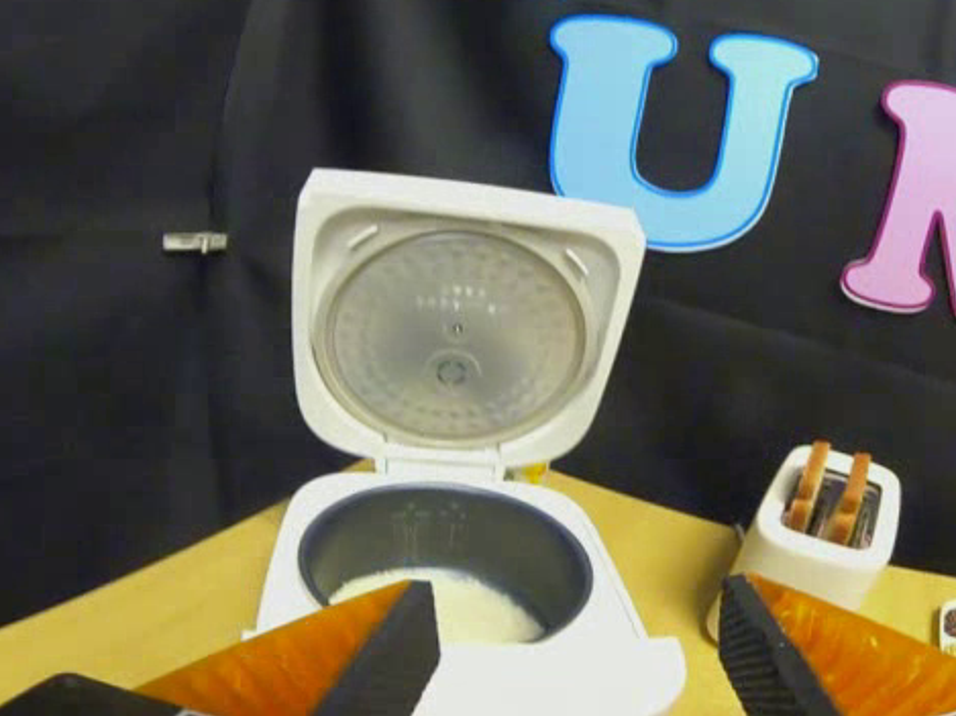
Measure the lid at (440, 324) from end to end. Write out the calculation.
True size ~ 22.7 cm
Edge pixels: (293, 309), (618, 343)
Apparent size = sqrt((618 - 293)**2 + (343 - 309)**2) = 327 px
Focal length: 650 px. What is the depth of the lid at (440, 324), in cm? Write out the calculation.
Distance = focal length * true size / apparent size = 650 * 22.7 / 327 = 45.1 cm
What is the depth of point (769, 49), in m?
0.67
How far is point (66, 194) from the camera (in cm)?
65.1
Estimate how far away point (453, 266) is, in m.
0.42
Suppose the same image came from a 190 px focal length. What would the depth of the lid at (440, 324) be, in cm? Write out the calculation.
Distance = focal length * true size / apparent size = 190 * 22.7 / 327 = 13.2 cm
